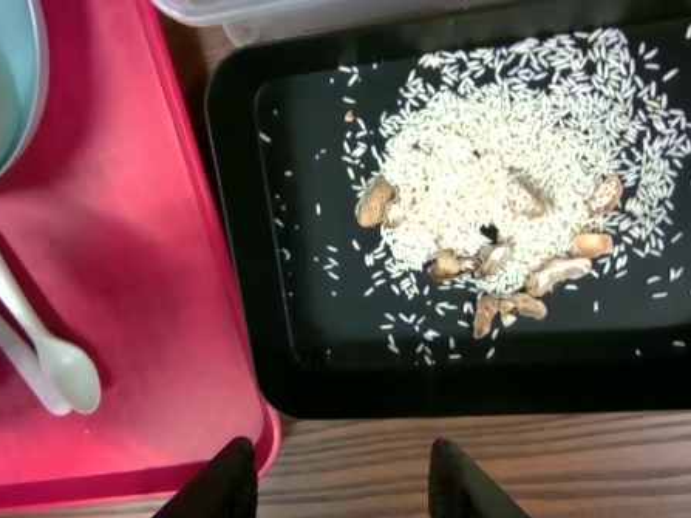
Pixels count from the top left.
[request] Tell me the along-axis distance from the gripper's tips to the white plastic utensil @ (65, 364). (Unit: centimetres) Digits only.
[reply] 19.2
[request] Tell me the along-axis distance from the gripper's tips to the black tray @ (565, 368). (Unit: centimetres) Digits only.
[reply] 15.7
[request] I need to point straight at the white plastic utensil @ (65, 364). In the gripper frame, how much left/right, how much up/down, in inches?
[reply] 6.9 left; 4.4 down
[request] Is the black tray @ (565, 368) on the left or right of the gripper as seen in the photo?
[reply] right
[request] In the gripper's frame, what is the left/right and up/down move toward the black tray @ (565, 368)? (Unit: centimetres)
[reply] 12.1 right; 8.8 down
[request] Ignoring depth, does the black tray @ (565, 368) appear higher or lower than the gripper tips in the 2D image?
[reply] higher
